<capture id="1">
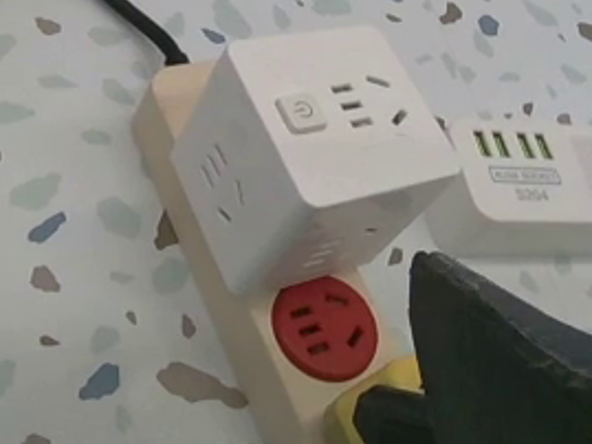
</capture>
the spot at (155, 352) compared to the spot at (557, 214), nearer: The spot at (155, 352)
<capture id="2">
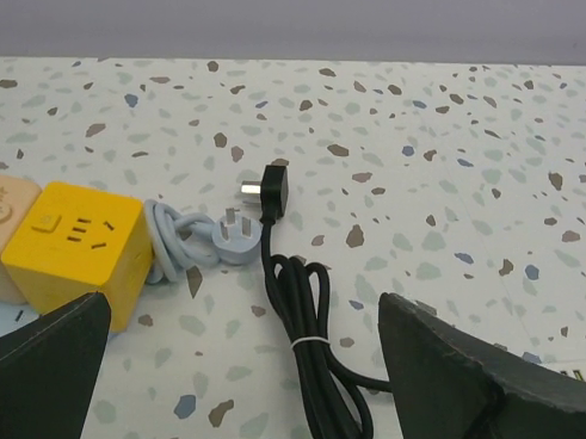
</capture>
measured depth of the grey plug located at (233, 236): 337 mm
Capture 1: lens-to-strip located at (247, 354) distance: 287 mm
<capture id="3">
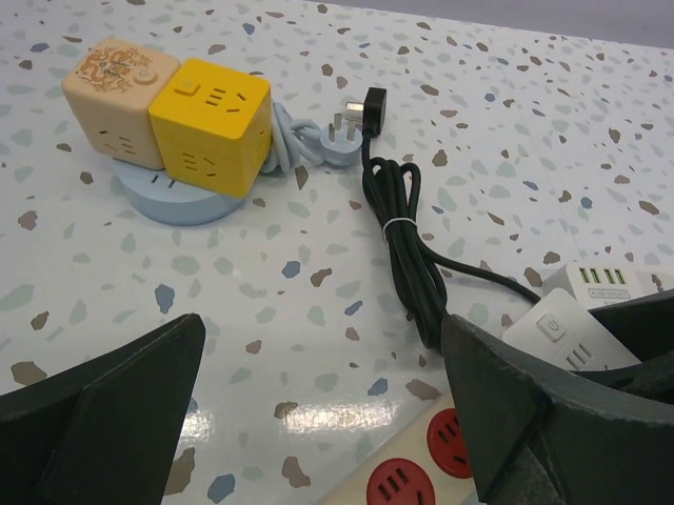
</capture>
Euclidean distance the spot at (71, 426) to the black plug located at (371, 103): 341 mm
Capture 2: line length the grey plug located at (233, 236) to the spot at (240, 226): 10 mm
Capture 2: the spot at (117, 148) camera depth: 410 mm
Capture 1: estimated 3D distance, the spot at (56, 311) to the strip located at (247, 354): 65 mm
